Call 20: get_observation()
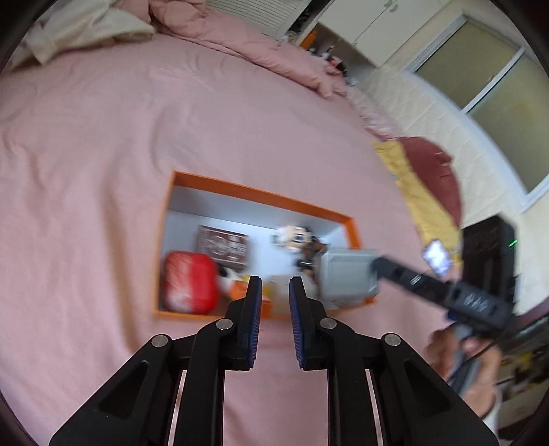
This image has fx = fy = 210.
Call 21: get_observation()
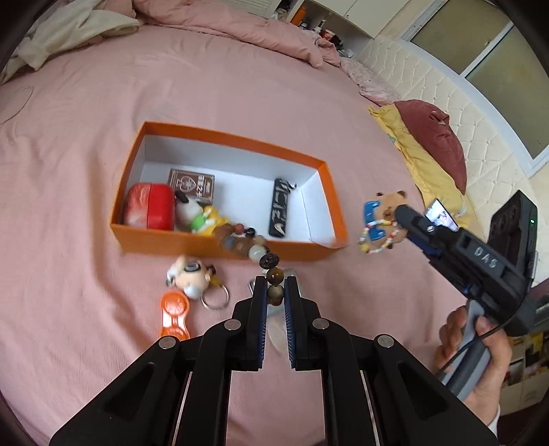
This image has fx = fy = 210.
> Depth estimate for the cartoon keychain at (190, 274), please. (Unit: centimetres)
It's roughly 17.7 cm from the lens.
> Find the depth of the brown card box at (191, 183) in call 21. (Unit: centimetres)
I'd estimate 22.4 cm.
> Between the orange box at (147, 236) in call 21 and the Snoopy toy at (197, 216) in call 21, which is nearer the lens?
Should be the orange box.
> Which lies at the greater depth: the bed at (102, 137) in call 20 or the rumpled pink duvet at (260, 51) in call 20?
That's the rumpled pink duvet.
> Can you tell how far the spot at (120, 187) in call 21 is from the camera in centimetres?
Roughly 14.5 cm from the viewpoint.
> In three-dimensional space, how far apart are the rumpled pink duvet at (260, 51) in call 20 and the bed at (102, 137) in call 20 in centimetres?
Approximately 78.1 cm.
